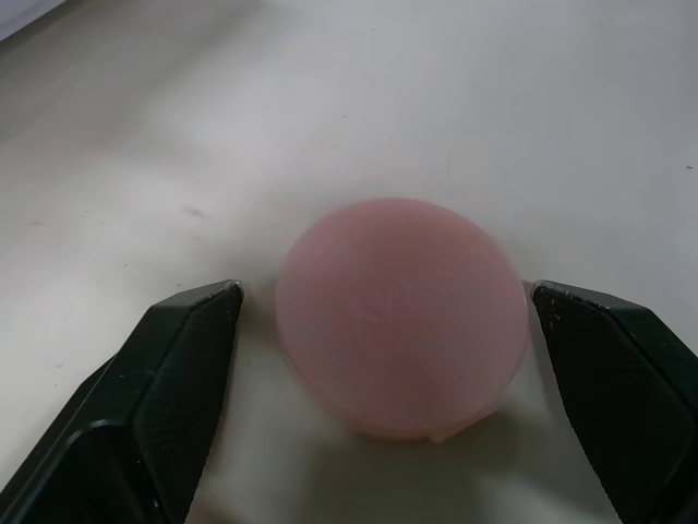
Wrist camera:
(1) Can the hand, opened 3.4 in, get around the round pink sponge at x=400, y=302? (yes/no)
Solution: yes
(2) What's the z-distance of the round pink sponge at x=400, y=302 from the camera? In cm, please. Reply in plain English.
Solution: The z-distance from the camera to the round pink sponge at x=400, y=302 is 8.6 cm.
